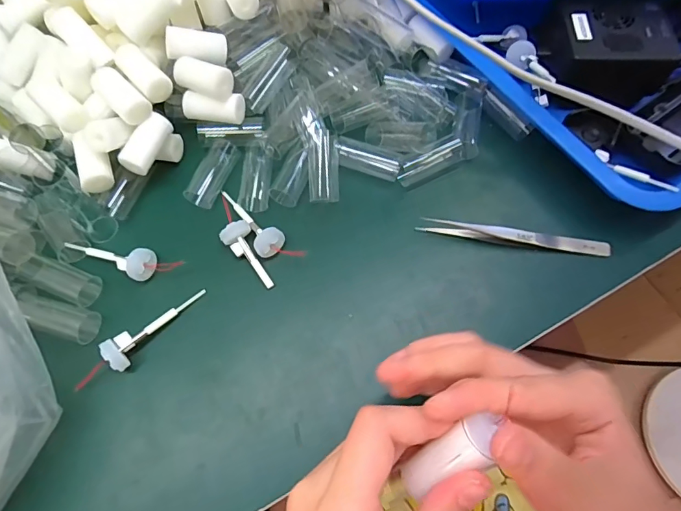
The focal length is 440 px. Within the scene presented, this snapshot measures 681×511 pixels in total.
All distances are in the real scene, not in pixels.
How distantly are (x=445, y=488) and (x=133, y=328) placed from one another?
8.17 inches

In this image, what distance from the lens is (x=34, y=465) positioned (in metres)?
0.25

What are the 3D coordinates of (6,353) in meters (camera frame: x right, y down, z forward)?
(-0.180, 0.053, 0.237)

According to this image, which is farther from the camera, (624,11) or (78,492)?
(624,11)

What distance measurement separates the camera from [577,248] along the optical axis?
0.995ft

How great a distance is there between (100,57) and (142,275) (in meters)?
0.15

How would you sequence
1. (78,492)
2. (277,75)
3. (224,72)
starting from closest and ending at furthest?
(78,492)
(224,72)
(277,75)

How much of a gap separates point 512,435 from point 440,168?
21.9 centimetres

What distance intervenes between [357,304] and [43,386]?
7.44 inches

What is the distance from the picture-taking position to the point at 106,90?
0.30 meters

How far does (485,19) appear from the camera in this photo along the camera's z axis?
0.38 m

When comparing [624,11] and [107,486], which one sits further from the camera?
[624,11]

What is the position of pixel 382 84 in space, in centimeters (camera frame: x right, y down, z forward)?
(3.3, -13.3, 34.2)

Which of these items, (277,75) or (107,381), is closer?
(107,381)

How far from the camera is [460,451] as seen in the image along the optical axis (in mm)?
168

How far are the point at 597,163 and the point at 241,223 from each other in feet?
0.80

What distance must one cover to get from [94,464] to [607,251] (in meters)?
0.35

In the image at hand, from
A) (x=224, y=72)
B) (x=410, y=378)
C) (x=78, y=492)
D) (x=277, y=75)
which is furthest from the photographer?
(x=277, y=75)

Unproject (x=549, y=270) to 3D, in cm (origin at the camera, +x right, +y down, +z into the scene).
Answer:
(14.2, 1.0, 29.8)

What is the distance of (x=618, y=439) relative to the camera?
7.09 inches

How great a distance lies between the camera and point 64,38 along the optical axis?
0.991ft

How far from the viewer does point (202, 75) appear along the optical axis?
0.29 metres

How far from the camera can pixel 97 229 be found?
31.3 centimetres
